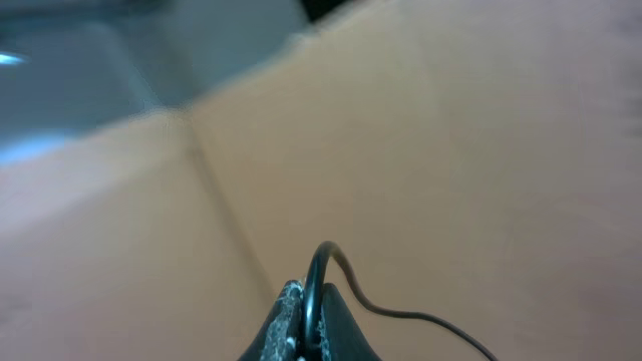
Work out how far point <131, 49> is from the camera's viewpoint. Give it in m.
3.060 m from the camera.
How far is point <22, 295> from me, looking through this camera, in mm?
It's 692 mm away.
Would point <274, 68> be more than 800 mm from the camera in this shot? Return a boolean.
false
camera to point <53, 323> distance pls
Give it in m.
Point <53, 323> sits about 0.720 m away.
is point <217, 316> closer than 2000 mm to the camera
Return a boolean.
true
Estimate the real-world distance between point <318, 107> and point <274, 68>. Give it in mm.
Looks like 110 mm.
